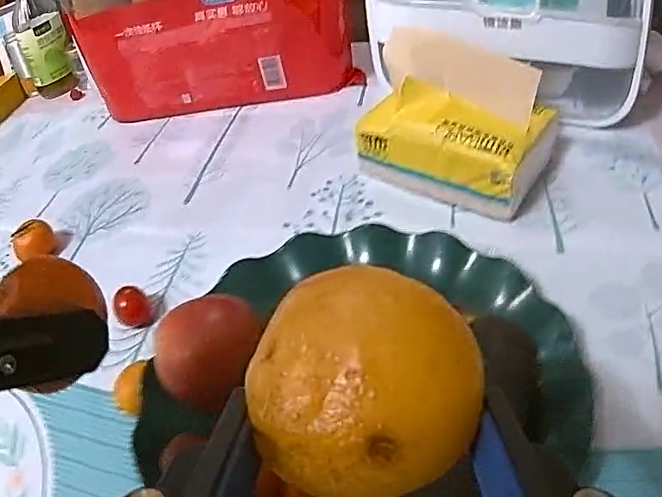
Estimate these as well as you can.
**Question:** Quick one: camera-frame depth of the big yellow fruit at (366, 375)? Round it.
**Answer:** 0.09m.

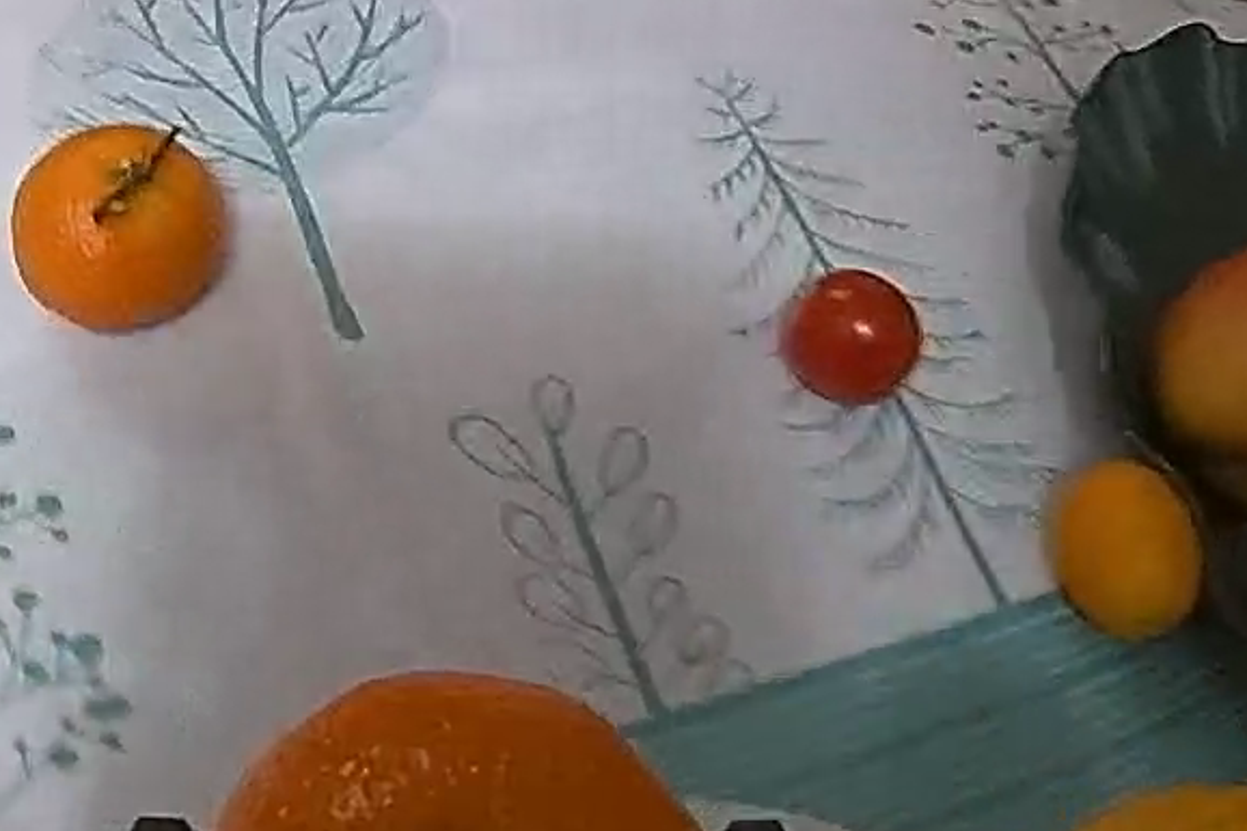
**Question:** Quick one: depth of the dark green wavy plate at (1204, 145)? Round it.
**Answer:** 0.31m.

